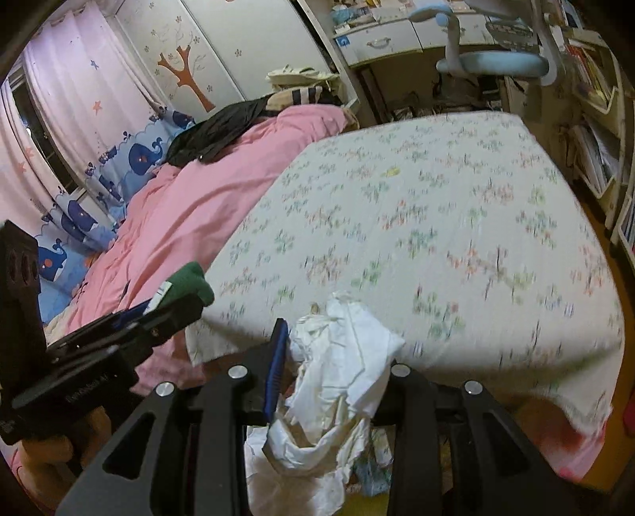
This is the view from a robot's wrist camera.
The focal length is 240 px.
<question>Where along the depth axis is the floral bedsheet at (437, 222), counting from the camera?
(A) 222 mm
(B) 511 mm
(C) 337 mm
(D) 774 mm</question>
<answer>A</answer>
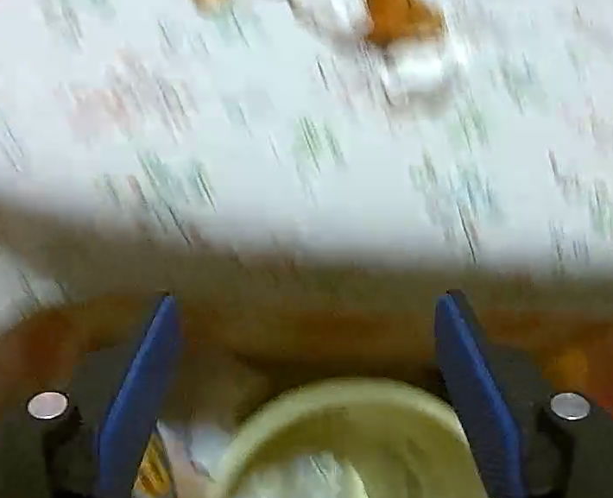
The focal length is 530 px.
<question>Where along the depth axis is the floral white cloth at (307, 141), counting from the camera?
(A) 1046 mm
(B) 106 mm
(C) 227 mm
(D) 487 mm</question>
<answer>C</answer>
